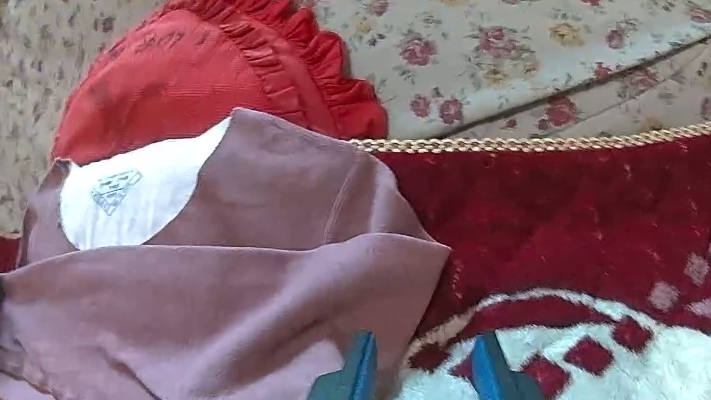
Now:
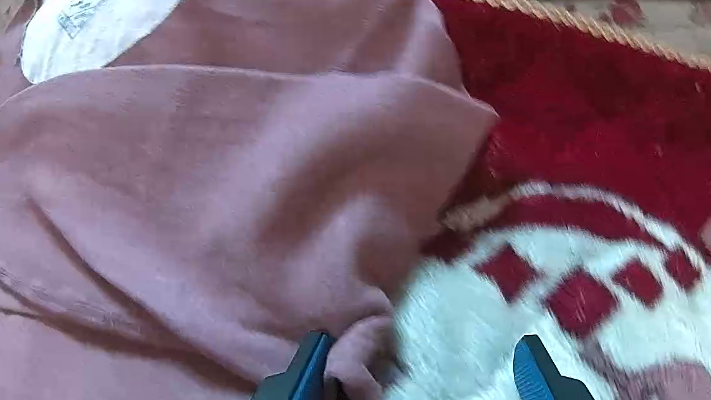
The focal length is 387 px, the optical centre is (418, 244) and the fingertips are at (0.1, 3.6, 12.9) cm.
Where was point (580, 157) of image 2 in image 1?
[527, 263]
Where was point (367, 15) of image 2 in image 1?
[337, 187]
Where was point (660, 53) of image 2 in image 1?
[586, 146]
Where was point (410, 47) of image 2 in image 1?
[374, 208]
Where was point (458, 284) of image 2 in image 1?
[439, 385]
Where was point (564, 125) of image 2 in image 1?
[509, 239]
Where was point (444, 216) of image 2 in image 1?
[424, 335]
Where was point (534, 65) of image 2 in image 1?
[477, 193]
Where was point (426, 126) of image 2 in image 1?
[394, 271]
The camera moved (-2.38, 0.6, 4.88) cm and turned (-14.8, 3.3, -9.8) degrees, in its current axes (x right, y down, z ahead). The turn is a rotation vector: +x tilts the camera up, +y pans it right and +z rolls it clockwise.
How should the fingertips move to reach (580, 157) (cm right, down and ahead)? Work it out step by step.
Match in image 1: (527, 263)
Lens distortion: too large to triangulate
Depth by eye ≈ 17.1 cm
Right of the camera ≈ 7.8 cm
Down from the camera ≈ -4.2 cm
From the fingertips = (right, down, depth) - fingertips = (7.8, -4.2, 17.1) - (0.1, 3.6, 12.9) = (7.7, -7.8, 4.2) cm
Would the fingertips close on that exact spot? no
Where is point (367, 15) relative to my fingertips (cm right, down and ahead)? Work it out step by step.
Match in image 1: (337, 187)
Lens distortion: too large to triangulate
Depth by eye ≈ 14.0 cm
Right of the camera ≈ -2.1 cm
Down from the camera ≈ -9.6 cm
From the fingertips = (right, down, depth) - fingertips = (-2.1, -9.6, 14.0) - (0.1, 3.6, 12.9) = (-2.2, -13.2, 1.1) cm
Would the fingertips close on that exact spot? no
